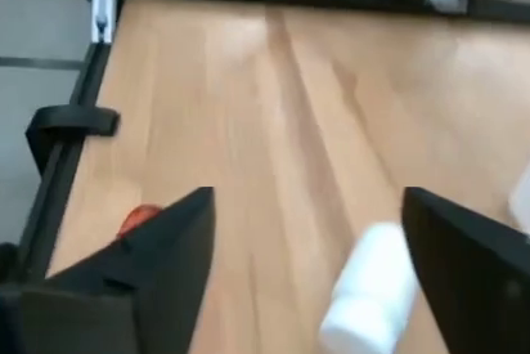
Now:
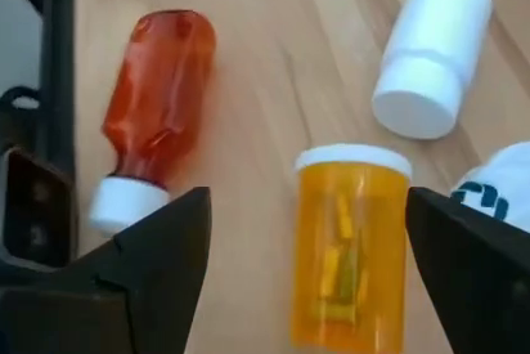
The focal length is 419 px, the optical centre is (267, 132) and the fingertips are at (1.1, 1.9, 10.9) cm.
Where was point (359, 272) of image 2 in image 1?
out of view
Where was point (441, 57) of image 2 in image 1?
[380, 303]
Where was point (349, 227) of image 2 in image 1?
out of view
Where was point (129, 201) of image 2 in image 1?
out of view
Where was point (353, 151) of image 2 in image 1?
out of view
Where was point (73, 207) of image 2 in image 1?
out of view
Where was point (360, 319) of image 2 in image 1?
out of view
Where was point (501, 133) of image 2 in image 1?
out of view
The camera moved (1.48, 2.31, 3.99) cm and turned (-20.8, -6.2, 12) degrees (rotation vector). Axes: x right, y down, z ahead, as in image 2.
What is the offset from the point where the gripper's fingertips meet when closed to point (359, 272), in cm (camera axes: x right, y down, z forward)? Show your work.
In image 1: out of view, so can't triangulate
Estimated depth ≈ 13.5 cm
Right of the camera = (x − centre x) × depth ÷ focal length = (359 − 267) × 13.5 ÷ 419 = 3.0 cm
Down from the camera = (y − centre y) × depth ÷ focal length = (272 − 132) × 13.5 ÷ 419 = 4.5 cm
Offset = (right, down, depth) − fingertips = (3.0, 4.5, 13.5) − (1.1, 1.9, 10.9) = (1.9, 2.6, 2.6) cm
Between the fingers? no
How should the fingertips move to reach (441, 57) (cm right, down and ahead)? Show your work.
In image 1: (380, 303)
Lens distortion: small
Without the rotation = (380, 303) rotated by (20.8, 6.2, -12) degrees = (438, 116)
Parallax in y = 116 − 57 = 59 px
Pixels from centre = 116 − 132 = -16 px
Depth = (focal length × move down − pixels from centre × move ahead) ÷ parallax = (419 × 2.31 − (-16) × 3.99) ÷ 59 = (967.89 − (-63.84)) ÷ 59 = 1031.73 ÷ 59 = 17.5 cm
Right of the camera = (x − centre x) × depth ÷ focal length = (441 − 267) × 17.5 ÷ 419 = 7.3 cm
Down from the camera = (y − centre y) × depth ÷ focal length = (57 − 132) × 17.5 ÷ 419 = -3.1 cm
Offset = (right, down, depth) − fingertips = (7.3, -3.1, 17.5) − (1.1, 1.9, 10.9) = (6.2, -5.0, 6.6) cm
Between the fingers? no
